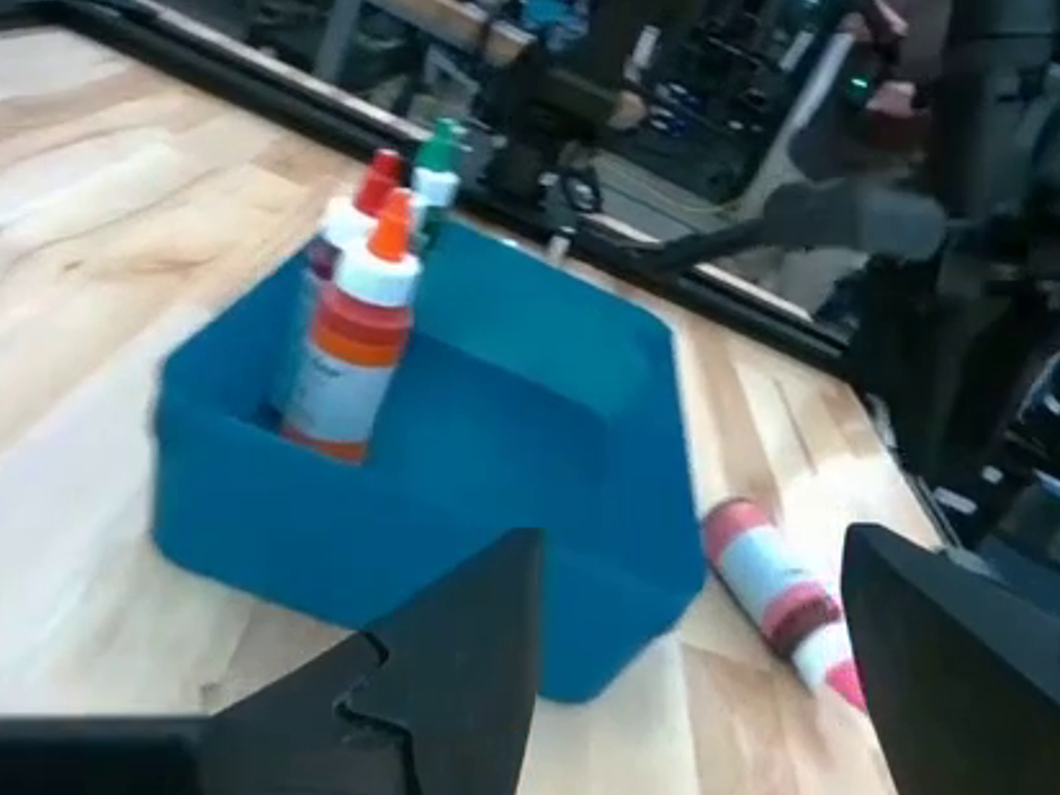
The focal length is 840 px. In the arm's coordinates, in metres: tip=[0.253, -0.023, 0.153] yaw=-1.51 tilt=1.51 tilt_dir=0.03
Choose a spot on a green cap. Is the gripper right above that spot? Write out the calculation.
Green cap: pixel (433, 158)
Going straight down, the gripper lands: below the image
Gap right in the image: about -0.102 m
Gap up in the image: about 0.338 m
Image right, in the arm's axes = (cos(yaw), sin(yaw)) = (cos(-1.51), sin(-1.51)) = (0.061, -0.998)
Image up, in the arm's axes = (-sin(yaw), cos(yaw)) = (0.998, 0.061)
Move = gap right * image right + gap up * image up = -0.102 * (0.061, -0.998) + 0.338 * (0.998, 0.061) = (0.331, 0.122) m
New position = tip + move = (0.253, -0.023) + (0.331, 0.122) = (0.584, 0.099) m
Length of the move = sqrt(0.331^2 + 0.122^2) = 0.353 m
Lined up (within 0.02 m)? 0.353 >= 0.02, so no
